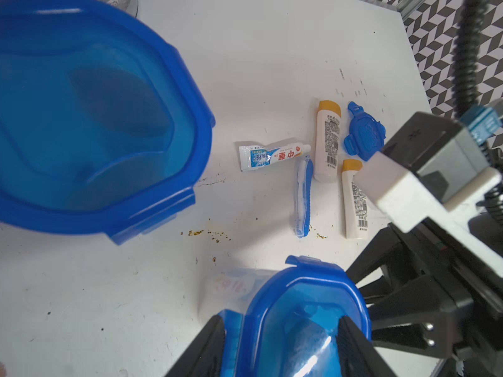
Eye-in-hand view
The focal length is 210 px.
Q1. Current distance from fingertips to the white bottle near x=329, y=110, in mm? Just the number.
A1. 303

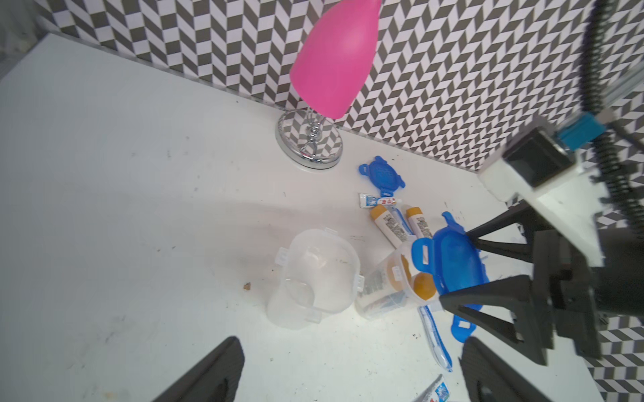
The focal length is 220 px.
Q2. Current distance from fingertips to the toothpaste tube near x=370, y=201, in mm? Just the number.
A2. 406

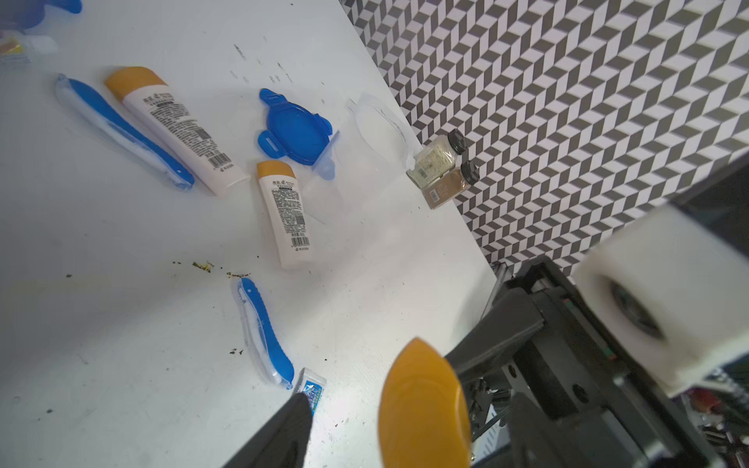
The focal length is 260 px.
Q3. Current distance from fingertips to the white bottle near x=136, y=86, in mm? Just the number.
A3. 336

